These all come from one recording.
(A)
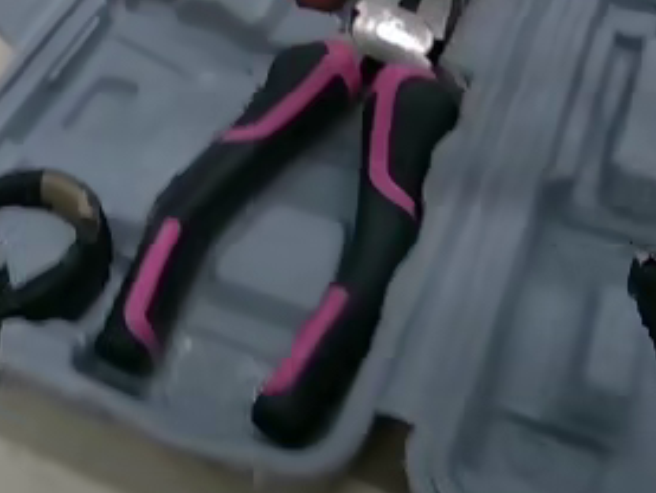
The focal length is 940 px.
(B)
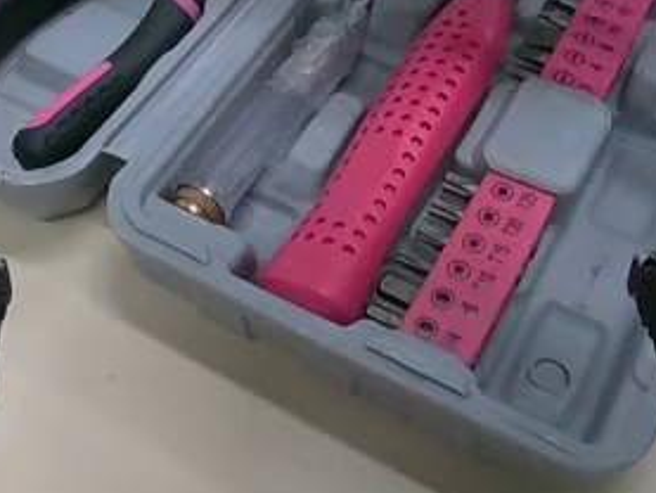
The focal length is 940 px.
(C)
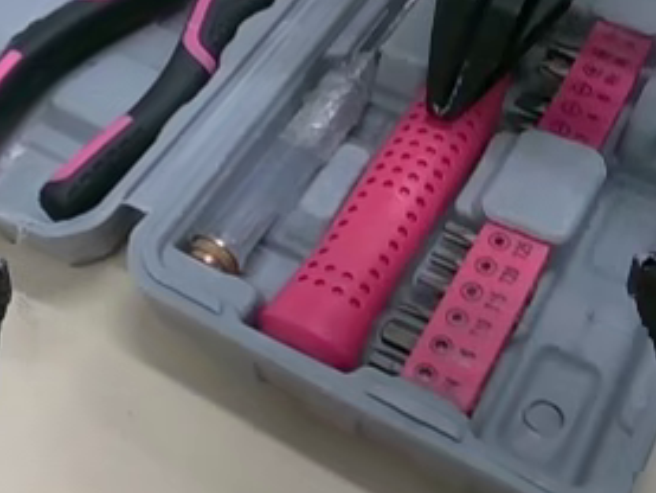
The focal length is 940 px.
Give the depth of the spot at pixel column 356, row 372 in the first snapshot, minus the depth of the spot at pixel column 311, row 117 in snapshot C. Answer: -55 millimeters
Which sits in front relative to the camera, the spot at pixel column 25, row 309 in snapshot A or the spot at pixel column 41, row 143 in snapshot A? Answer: the spot at pixel column 25, row 309 in snapshot A
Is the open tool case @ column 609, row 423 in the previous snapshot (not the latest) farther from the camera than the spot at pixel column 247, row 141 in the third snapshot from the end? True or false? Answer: false
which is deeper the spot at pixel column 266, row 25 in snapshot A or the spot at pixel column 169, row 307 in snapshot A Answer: the spot at pixel column 266, row 25 in snapshot A
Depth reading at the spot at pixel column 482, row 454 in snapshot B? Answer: 181 millimeters
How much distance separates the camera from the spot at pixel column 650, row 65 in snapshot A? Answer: 235 millimeters
